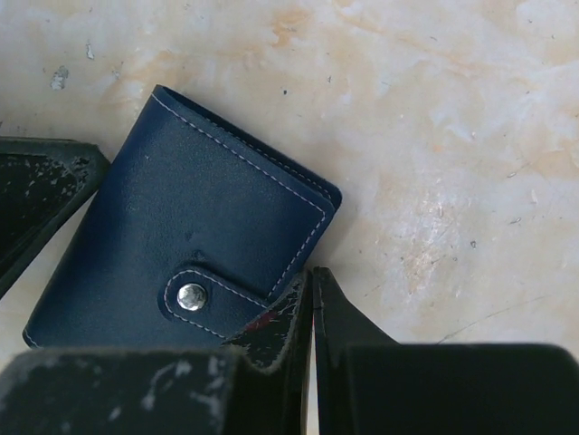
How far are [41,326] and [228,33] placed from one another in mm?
125

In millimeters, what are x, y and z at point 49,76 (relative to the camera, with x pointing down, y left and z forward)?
(-52, 88, 151)

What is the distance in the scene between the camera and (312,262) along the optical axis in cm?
15.1

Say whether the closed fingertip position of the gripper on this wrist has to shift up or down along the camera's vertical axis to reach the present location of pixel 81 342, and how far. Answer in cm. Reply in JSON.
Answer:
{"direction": "down", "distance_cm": 2.3}

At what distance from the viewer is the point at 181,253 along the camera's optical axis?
0.136m

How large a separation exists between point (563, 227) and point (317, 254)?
0.095 meters

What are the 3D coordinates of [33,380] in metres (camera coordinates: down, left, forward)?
(0.013, 0.021, 0.034)

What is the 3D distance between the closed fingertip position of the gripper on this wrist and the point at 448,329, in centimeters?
5.8

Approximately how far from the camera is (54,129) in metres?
0.154

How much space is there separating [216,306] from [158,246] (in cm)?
2.8

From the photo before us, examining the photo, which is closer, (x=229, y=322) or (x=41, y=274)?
(x=229, y=322)

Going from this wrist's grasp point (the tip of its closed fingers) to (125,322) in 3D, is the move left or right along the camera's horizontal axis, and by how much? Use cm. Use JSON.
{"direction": "left", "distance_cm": 6.7}

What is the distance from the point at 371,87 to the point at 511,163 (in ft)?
0.194

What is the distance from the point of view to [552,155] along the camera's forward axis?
13.6cm

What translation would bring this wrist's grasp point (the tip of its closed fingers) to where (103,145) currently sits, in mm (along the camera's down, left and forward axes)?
(-48, 79, 4)

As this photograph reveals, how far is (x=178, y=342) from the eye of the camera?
0.467ft

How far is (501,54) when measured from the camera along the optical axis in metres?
0.132

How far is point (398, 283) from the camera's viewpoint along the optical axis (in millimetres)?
149

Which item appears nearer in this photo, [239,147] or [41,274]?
[239,147]

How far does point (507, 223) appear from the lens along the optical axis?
141mm

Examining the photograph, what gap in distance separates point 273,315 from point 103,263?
74mm

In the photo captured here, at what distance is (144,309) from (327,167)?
0.271 ft

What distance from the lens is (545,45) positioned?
13.0cm

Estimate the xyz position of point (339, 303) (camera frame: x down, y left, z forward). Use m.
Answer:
(0.023, -0.014, 0.105)
